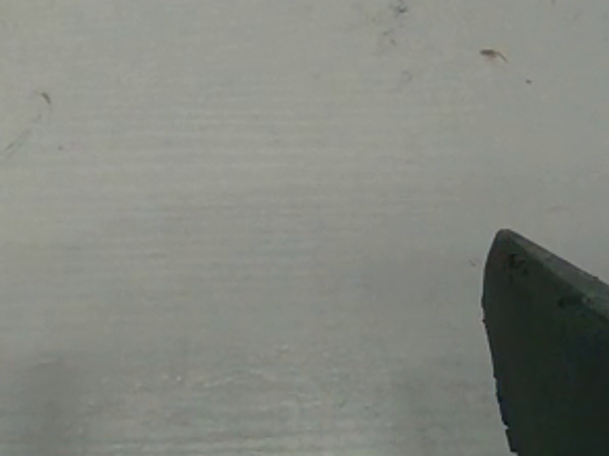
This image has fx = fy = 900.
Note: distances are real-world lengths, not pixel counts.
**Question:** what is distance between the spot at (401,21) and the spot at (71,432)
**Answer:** 132 mm.

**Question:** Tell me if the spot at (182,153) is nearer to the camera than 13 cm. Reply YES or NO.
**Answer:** NO.

